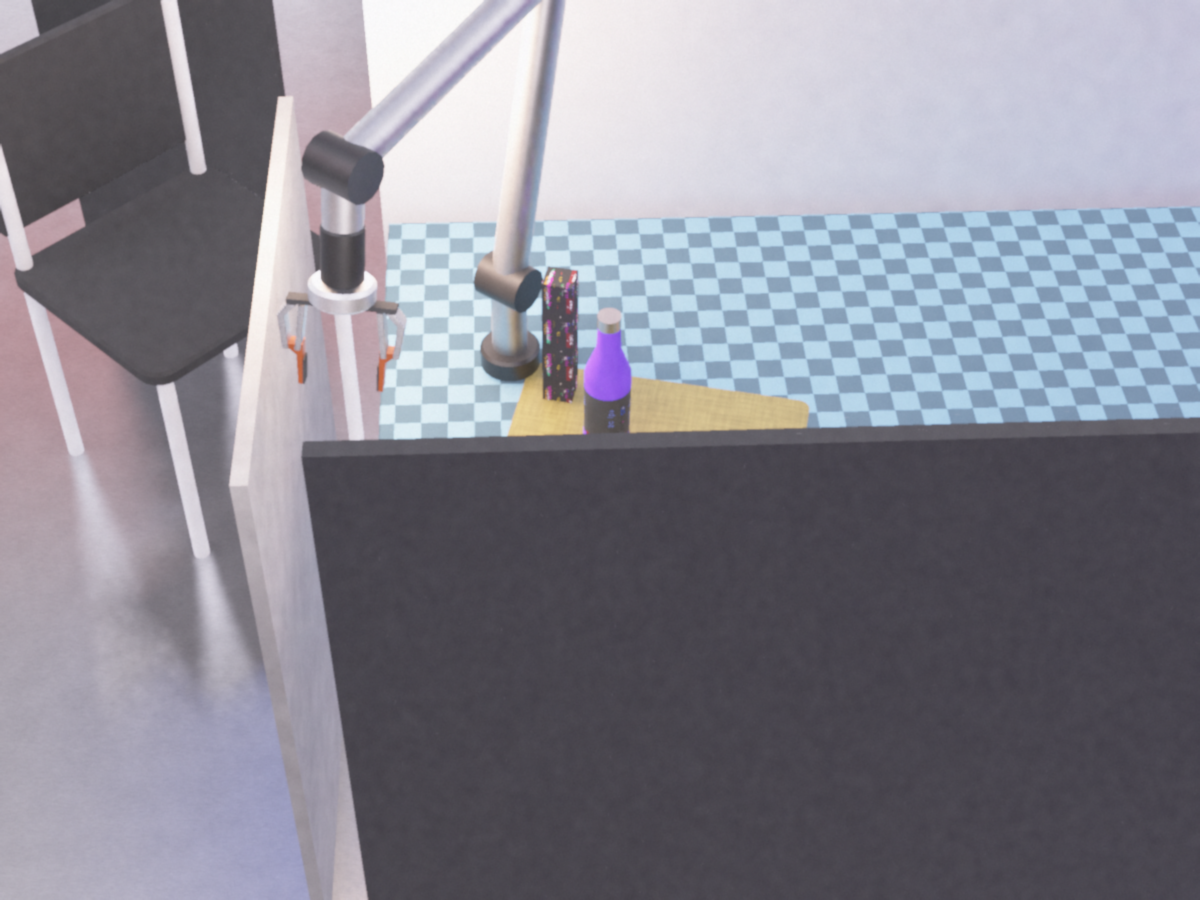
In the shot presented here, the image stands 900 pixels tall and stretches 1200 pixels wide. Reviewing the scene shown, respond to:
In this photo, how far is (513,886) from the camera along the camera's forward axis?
6.909ft

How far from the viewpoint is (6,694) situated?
299.7 centimetres

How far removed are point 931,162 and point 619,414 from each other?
2.412ft

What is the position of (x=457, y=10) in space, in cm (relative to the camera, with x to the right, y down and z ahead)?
(-19.6, -60.6, 243.9)

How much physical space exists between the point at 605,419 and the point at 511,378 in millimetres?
210

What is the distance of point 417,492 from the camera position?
1.61m

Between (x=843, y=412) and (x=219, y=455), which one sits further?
(x=219, y=455)

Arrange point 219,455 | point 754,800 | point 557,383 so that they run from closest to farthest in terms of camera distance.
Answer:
point 754,800 < point 557,383 < point 219,455

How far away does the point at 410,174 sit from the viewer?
2.63 m

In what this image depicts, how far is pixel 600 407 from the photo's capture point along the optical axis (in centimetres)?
225.0

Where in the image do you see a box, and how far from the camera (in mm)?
[560, 334], 2314 mm

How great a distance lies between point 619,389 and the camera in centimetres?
223.0

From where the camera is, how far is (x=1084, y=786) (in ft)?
6.62

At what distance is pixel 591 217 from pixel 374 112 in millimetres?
771

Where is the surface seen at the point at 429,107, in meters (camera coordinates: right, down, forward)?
(-0.193, -0.388, 2.004)

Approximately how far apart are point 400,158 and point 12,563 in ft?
3.80

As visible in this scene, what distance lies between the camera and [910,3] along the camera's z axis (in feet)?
8.10

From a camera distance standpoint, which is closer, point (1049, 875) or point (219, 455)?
point (1049, 875)
